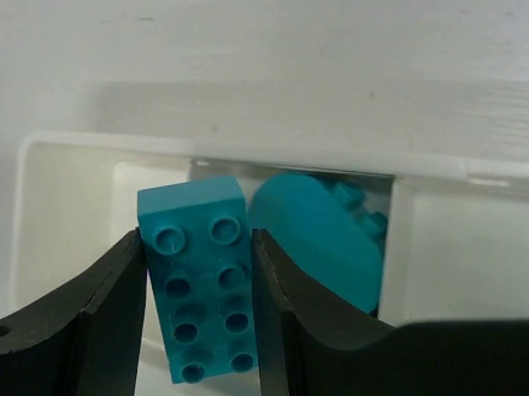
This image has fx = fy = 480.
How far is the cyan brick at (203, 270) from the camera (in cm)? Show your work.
Real size ≈ 6.3 cm
Endpoints: (186, 183), (224, 374)
Size in the image = √((224 − 186)² + (374 − 183)²) = 195 px
Distance = focal length × real size / size in the image = 480 × 6.3 / 195 = 15.5 cm
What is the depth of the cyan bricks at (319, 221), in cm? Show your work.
Real size ≈ 5.4 cm
Endpoints: (265, 183), (382, 265)
Size in the image = √((382 − 265)² + (265 − 183)²) = 143 px
Distance = focal length × real size / size in the image = 480 × 5.4 / 143 = 18.1 cm
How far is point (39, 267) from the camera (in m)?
0.246
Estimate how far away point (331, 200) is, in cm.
17.7
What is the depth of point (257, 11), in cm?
23.6
